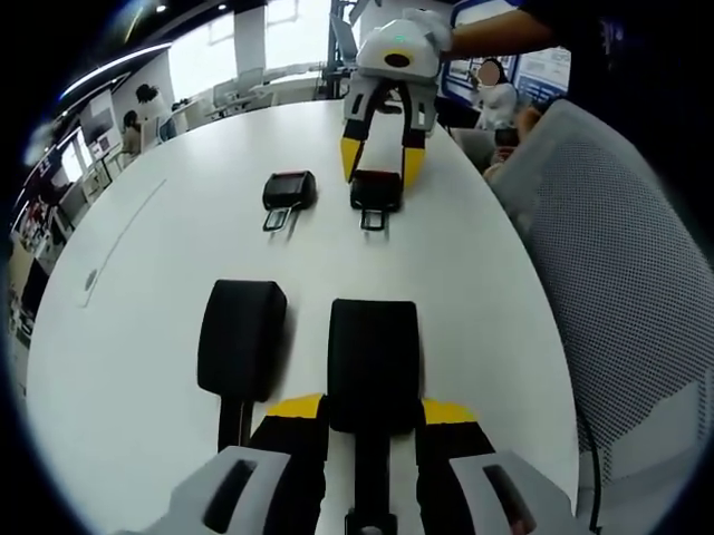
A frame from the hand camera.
Guess how far the spot at pixel (423, 190) is from the lens. Use metres. Digits only. 0.25
Out of the spot at pixel (518, 171) and the spot at pixel (460, 98), which is closer in? spot at pixel (518, 171)
Estimate how far from the lens the spot at pixel (348, 185) is. Use metres. Digits only. 0.25
How far from the spot at pixel (494, 230) is the spot at pixel (423, 190)? Use metres. Digits only. 0.09
